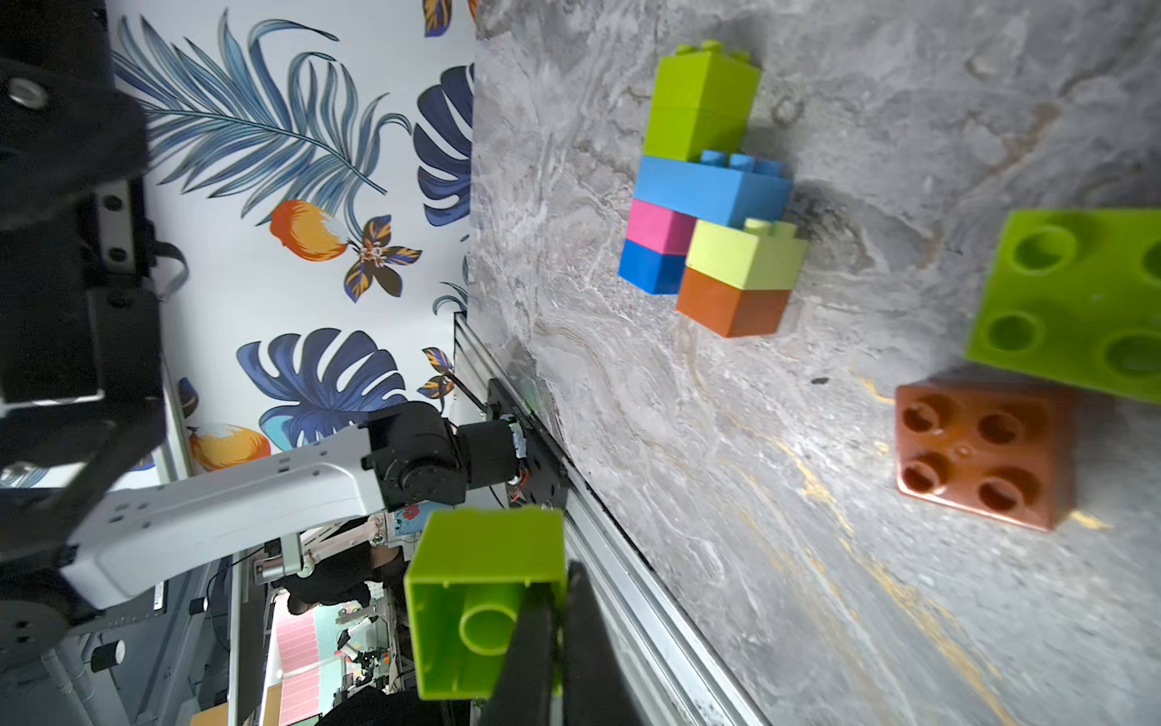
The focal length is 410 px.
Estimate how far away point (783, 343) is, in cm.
17.4
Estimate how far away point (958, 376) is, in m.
0.125
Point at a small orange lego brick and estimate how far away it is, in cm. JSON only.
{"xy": [981, 442], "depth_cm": 10.8}
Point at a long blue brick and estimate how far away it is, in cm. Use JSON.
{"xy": [723, 190], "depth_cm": 16.0}
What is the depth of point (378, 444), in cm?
35.5
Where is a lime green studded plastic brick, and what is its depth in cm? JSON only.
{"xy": [485, 553], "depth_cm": 8.5}
